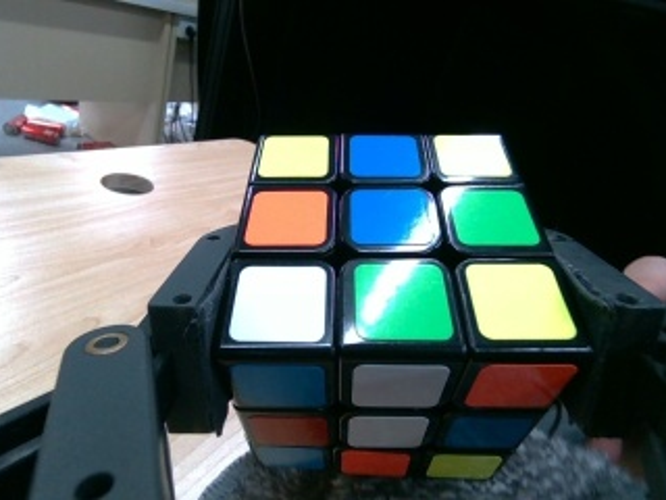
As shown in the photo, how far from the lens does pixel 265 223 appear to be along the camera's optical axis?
94 millimetres

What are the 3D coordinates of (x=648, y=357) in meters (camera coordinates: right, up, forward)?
(0.050, -0.017, 0.070)

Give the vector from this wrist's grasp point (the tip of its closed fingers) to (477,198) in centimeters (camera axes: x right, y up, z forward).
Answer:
(2.0, 1.7, -1.6)

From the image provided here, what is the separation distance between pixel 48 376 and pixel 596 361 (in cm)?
25.9

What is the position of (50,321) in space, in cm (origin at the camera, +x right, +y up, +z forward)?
(-16.9, -4.3, 26.8)

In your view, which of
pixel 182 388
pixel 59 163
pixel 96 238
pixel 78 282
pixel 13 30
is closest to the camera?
pixel 182 388

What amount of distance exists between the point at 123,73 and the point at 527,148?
4.655ft

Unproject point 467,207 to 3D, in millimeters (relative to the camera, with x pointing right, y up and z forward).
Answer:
(28, 9, 95)

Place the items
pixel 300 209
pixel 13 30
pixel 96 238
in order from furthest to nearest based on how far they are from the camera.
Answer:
1. pixel 13 30
2. pixel 96 238
3. pixel 300 209

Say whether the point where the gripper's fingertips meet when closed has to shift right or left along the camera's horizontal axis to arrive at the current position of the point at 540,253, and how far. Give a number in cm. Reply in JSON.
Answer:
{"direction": "right", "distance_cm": 2.9}

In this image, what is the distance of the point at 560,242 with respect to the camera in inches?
3.67

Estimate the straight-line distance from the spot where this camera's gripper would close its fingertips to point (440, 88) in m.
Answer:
1.170

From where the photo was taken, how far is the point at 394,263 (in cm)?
8.7

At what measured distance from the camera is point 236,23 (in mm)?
1335

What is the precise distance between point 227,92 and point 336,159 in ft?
4.747

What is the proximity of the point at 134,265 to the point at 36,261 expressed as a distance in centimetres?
6.3

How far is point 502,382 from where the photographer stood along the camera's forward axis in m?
0.079

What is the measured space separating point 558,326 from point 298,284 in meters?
0.046

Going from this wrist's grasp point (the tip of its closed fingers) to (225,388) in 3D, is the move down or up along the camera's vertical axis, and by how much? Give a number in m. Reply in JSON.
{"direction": "down", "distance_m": 0.020}

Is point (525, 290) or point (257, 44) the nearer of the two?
point (525, 290)

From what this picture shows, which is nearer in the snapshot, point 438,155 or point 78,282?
point 438,155

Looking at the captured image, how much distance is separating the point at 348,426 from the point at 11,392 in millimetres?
213

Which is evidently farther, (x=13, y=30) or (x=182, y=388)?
(x=13, y=30)

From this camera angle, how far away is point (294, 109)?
1426mm

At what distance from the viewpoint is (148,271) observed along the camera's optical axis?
33.8 centimetres

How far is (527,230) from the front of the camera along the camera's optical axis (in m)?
0.090

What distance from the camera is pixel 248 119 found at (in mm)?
1495
